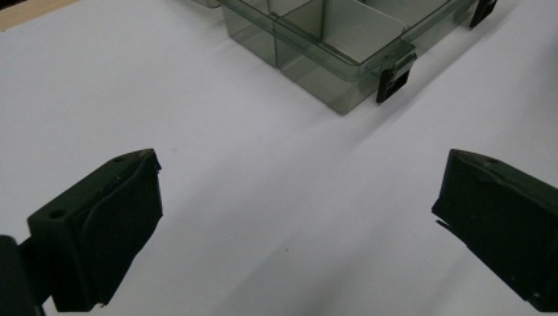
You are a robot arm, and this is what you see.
the spot at (241, 84) distance from viewpoint: 8.1 inches
the spot at (307, 132) to the spot at (283, 17) straight line: 2.9 inches
viewer distance to the spot at (307, 132): 7.0 inches
Distance (the spot at (369, 131), the spot at (241, 84)): 3.7 inches
